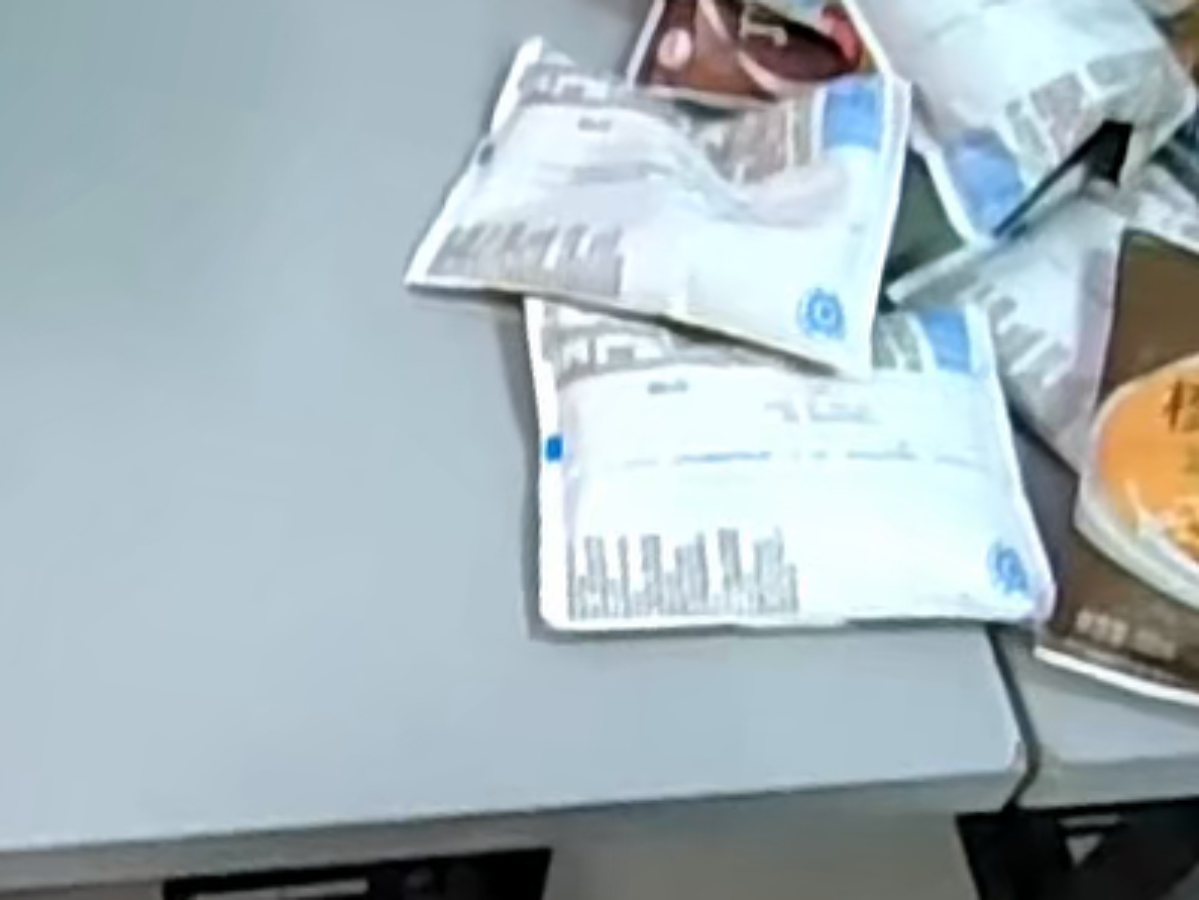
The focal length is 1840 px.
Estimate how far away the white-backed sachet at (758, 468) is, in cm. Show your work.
Opposite edges: (534, 478), (1022, 468)
True size: about 12.8 cm
Apparent size = sqrt((1022 - 534)^2 + (478 - 468)^2) = 488 px
Depth = focal length * true size / apparent size = 1840 * 12.8 / 488 = 48.3 cm
